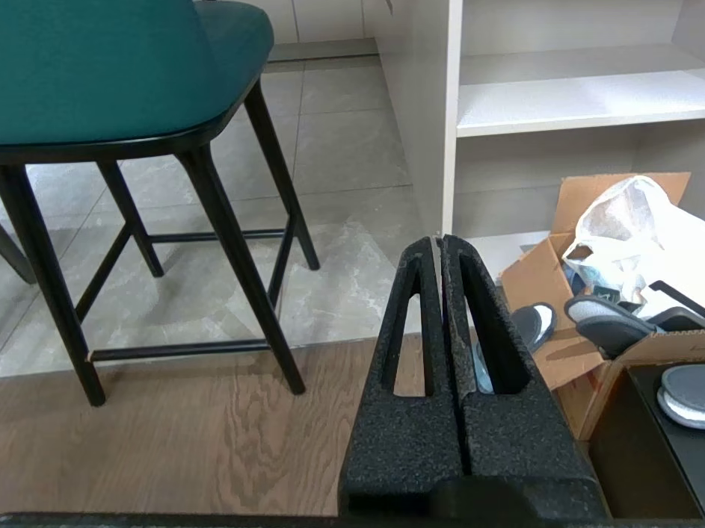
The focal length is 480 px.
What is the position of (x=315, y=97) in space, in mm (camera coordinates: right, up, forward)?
(-148, 684, 2018)

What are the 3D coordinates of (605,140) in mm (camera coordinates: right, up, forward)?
(621, 305, 1128)

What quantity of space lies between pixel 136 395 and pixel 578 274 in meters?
0.85

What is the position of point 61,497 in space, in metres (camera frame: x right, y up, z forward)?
(-0.476, -0.386, 0.842)

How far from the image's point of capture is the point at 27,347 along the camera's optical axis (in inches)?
43.77

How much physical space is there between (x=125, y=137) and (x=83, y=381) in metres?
0.54

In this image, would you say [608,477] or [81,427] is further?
[81,427]

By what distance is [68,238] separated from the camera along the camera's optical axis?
1416 millimetres

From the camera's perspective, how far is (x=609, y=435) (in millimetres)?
693

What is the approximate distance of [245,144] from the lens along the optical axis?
5.776ft

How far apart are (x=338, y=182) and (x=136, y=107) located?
95.9cm

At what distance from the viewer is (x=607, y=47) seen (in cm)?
95.7

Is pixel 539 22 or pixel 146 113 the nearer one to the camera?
pixel 146 113

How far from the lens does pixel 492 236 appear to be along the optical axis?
1065 millimetres

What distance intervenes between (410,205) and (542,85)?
1.931ft

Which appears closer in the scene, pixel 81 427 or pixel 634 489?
pixel 634 489

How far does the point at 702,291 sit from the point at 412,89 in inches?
27.72

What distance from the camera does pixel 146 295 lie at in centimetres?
119.8

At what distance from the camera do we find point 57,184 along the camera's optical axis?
165.4cm

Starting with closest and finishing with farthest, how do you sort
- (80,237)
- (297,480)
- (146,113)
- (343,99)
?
1. (146,113)
2. (297,480)
3. (80,237)
4. (343,99)

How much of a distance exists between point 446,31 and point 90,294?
2.562 ft

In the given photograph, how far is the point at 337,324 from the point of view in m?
1.06

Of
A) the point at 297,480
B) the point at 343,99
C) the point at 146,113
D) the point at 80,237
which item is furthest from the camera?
the point at 343,99
